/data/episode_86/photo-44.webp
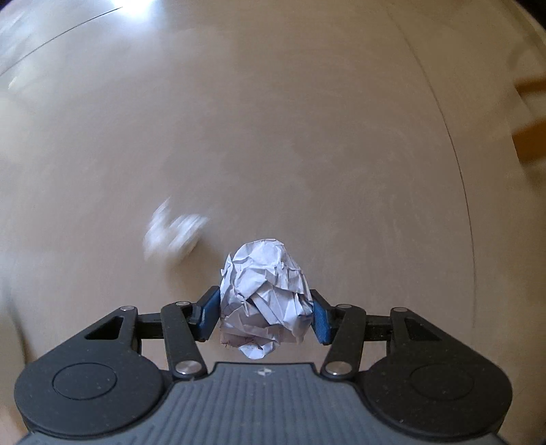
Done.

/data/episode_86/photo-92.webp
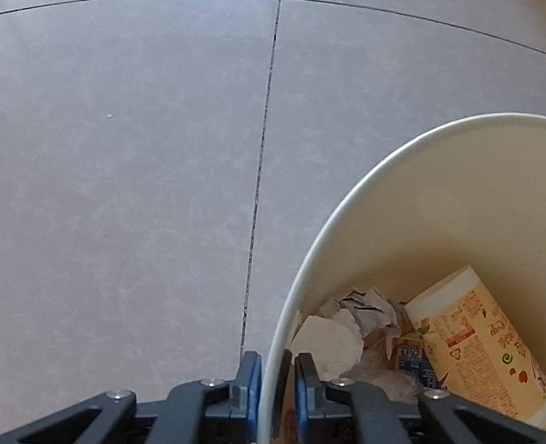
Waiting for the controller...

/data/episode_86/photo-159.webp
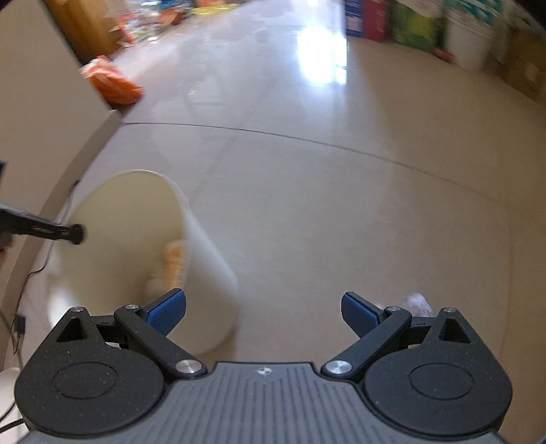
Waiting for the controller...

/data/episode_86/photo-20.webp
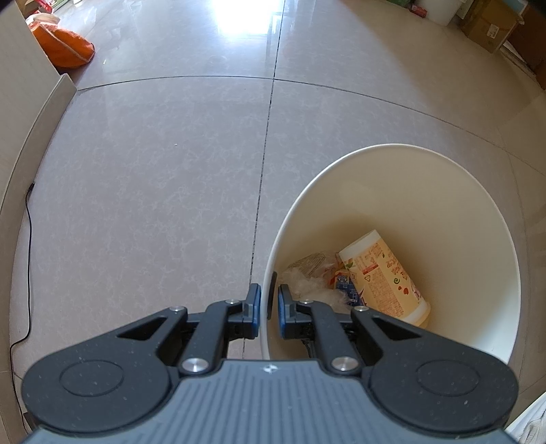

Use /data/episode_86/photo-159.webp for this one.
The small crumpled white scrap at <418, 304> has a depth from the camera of 385 mm.
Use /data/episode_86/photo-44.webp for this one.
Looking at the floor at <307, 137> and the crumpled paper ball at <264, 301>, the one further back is the floor.
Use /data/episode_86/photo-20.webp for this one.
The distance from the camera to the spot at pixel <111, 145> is 446 mm.
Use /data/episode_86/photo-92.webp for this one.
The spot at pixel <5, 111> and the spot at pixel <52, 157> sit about 115 mm from each other.
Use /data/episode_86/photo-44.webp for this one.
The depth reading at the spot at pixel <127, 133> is 181 mm.
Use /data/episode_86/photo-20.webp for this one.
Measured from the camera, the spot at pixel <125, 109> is 473 mm away.
